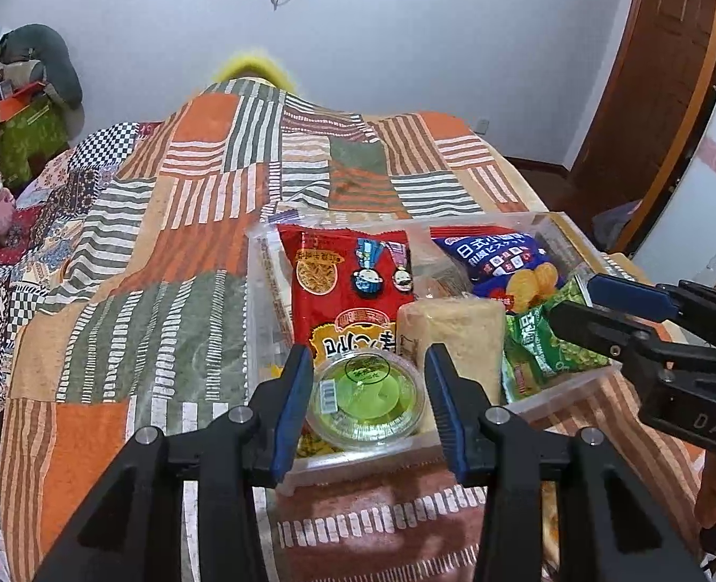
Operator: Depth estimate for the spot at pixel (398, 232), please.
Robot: 8.9 in
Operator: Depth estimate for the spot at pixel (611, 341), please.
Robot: 4.0 in
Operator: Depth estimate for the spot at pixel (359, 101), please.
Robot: 55.2 in
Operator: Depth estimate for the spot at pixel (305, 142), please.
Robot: 20.7 in
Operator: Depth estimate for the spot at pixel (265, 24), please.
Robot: 39.6 in
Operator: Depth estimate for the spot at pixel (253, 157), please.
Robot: 19.6 in
